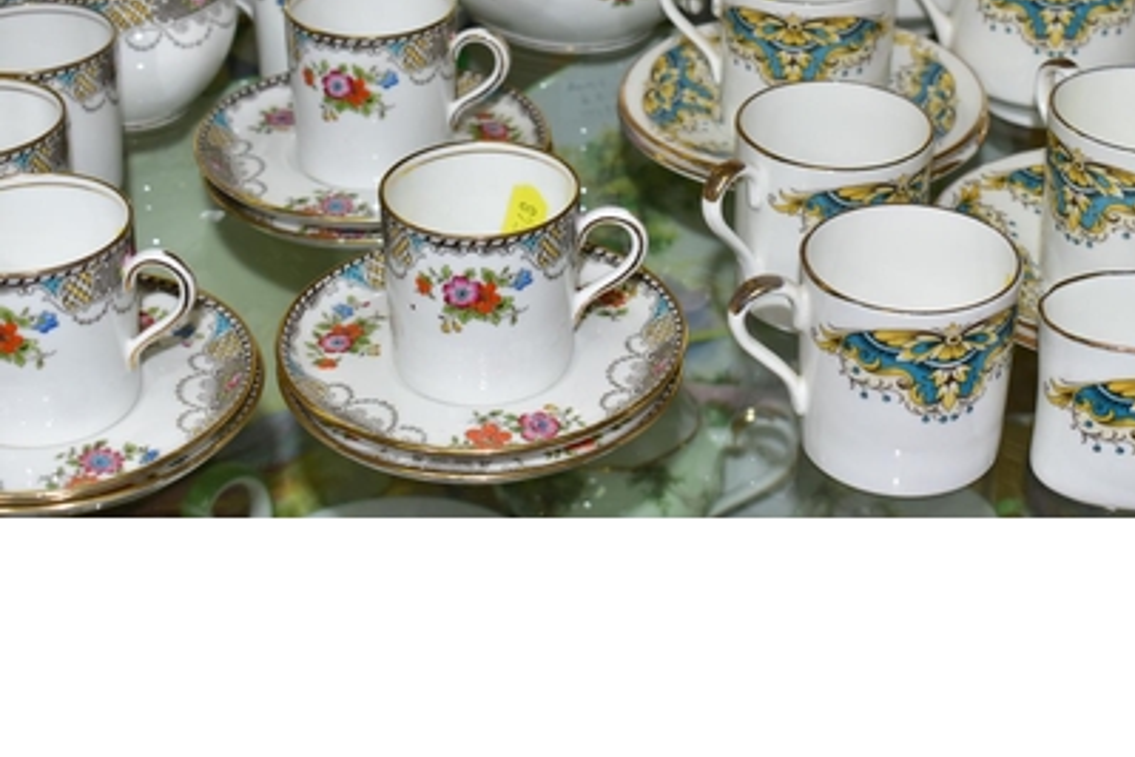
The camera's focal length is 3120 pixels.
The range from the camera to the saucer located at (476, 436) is 0.88 meters.
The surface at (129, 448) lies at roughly 0.88 meters from the camera.
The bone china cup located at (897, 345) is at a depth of 0.86 meters.
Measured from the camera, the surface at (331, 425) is 0.88 meters away.
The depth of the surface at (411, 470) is 0.87 meters.
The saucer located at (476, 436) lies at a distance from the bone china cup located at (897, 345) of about 0.12 meters.
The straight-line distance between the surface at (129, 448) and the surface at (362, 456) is 0.07 meters.
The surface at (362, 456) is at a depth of 0.88 meters.
